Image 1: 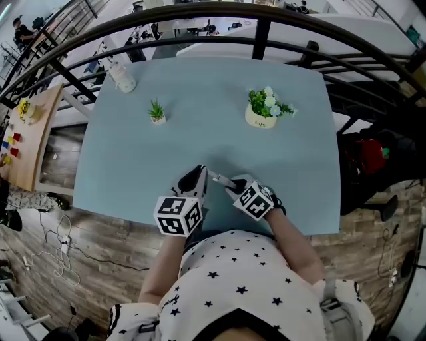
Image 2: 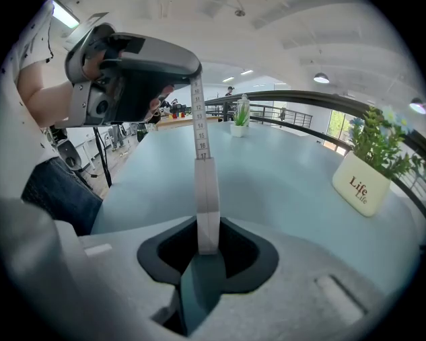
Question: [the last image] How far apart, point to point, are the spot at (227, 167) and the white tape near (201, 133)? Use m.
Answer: 0.121 m

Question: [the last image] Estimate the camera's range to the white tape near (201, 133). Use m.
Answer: 0.104 m

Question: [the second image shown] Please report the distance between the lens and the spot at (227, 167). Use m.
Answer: 0.212 m

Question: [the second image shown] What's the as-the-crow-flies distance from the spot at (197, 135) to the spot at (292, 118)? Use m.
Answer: 5.963 m

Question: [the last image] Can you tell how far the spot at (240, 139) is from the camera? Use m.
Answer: 0.359 m

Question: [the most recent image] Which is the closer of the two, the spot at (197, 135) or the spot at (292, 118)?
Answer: the spot at (197, 135)

